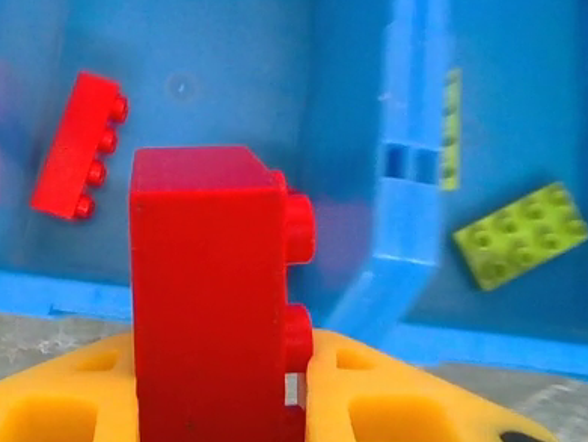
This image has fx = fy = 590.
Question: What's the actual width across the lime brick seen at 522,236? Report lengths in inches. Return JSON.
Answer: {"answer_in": 1.3}

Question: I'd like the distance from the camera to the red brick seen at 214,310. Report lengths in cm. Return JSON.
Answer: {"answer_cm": 7.5}

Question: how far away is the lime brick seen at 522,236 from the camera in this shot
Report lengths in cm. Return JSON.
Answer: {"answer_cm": 29.2}

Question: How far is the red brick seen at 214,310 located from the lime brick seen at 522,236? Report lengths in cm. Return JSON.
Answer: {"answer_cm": 26.6}

